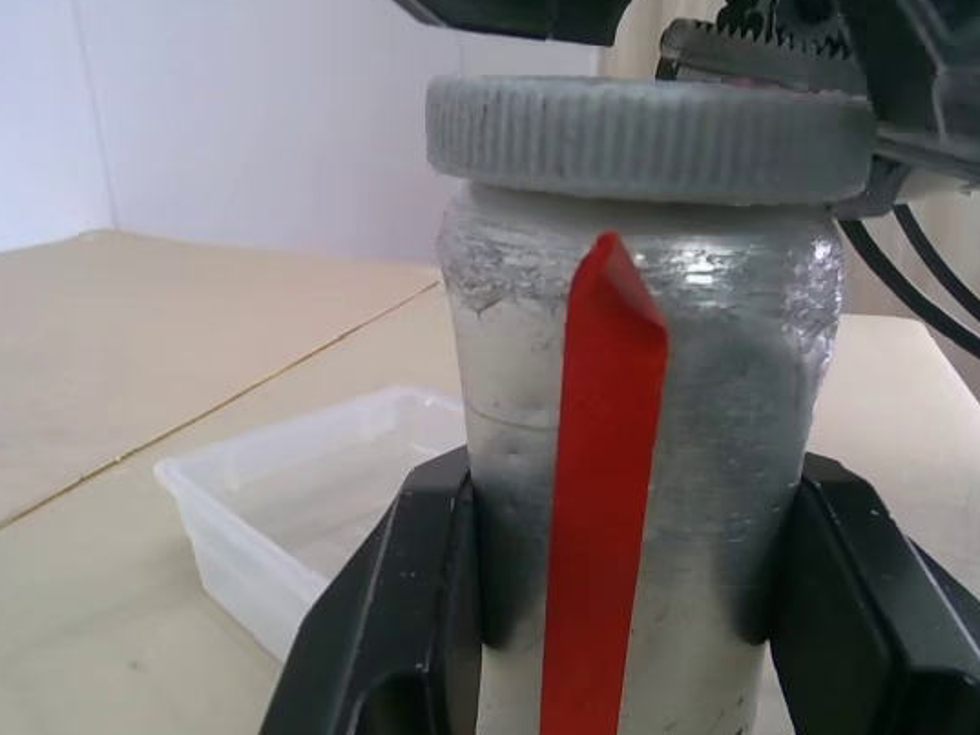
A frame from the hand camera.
End to end, the lid at (645,137) spans about 4.3 centimetres.
Comparing the jar at (637,535) and the box at (300,509), the smaller distance from the camera belongs to the jar.
